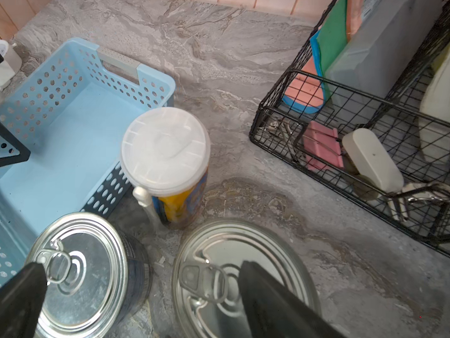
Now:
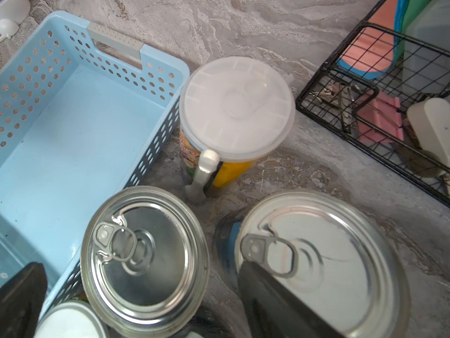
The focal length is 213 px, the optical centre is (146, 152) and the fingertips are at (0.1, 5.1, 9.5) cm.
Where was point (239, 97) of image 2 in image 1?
[167, 140]
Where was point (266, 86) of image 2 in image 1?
[190, 130]
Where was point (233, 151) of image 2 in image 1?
[158, 187]
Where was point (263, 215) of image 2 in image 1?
[198, 243]
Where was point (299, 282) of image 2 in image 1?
[229, 307]
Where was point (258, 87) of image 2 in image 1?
[182, 131]
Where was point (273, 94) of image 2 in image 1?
[192, 137]
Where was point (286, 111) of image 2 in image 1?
[201, 151]
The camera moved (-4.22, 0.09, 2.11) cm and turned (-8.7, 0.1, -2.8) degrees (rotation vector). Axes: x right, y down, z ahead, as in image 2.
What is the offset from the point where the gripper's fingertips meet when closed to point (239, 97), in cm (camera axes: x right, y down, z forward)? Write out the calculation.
In image 1: (167, 140)
Lens distortion: small
With the camera's turn undone = (167, 140) rotated by (8.7, -0.1, 2.8) degrees = (168, 108)
Disparity in x = 168 - 239 = -71 px
Pixels from centre = 168 - 146 = 22 px
Depth = (focal length * move right - pixels from centre * move ahead) / disparity = (213 * (-4.22) - 22 * 2.11) / (-71) = (-898.86 - 46.42) / (-71) = -945.28 / (-71) = 13.3 cm
Right of the camera ~ 5.9 cm
Down from the camera ~ -3.2 cm
Offset = (right, down, depth) - fingertips = (5.9, -3.2, 13.3) - (0.1, 5.1, 9.5) = (5.8, -8.3, 3.8) cm
If I closed now, would that point be between the fingertips? no
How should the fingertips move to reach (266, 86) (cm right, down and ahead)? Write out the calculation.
In image 1: (190, 130)
Lens distortion: small
With the camera's turn undone = (190, 130) rotated by (8.7, -0.1, 2.8) degrees = (193, 99)
Disparity in x = 193 - 266 = -73 px
Pixels from centre = 193 - 146 = 47 px
Depth = (focal length * move right - pixels from centre * move ahead) / disparity = (213 * (-4.22) - 47 * 2.11) / (-73) = (-898.86 - 99.17) / (-73) = -998.03 / (-73) = 13.7 cm
Right of the camera ~ 7.8 cm
Down from the camera ~ -4.0 cm
Offset = (right, down, depth) - fingertips = (7.8, -4.0, 13.7) - (0.1, 5.1, 9.5) = (7.7, -9.1, 4.2) cm
If I closed now, would that point be between the fingertips? no
